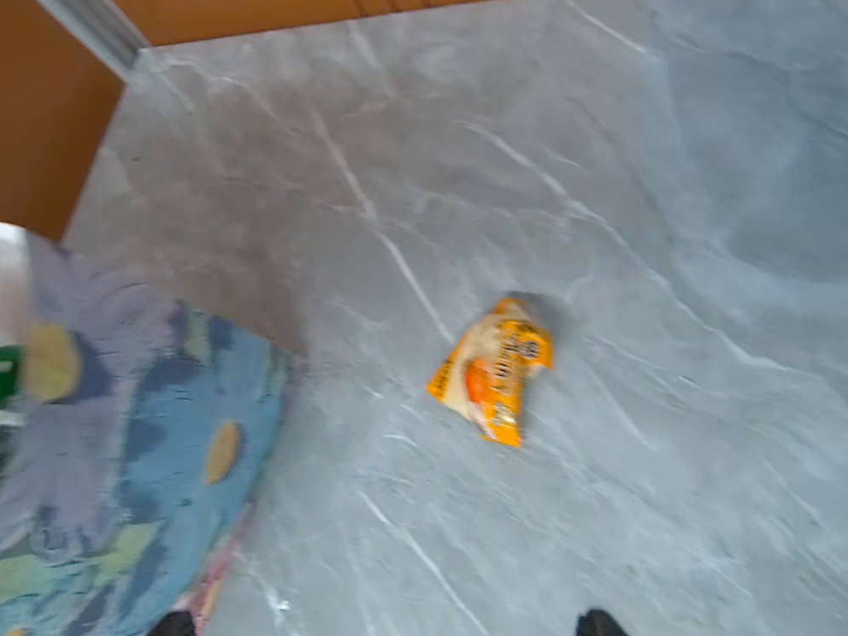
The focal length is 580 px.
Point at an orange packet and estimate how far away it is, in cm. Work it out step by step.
Pixel: (502, 351)
Edge pixels: (470, 419), (538, 326)
Apparent size = sqrt((538 - 470)^2 + (419 - 326)^2) = 115 px
Actual size ≈ 7.2 cm
Depth = focal length * actual size / apparent size = 580 * 7.2 / 115 = 36.3 cm
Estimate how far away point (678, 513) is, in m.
0.335
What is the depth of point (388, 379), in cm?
43.8
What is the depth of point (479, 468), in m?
0.388
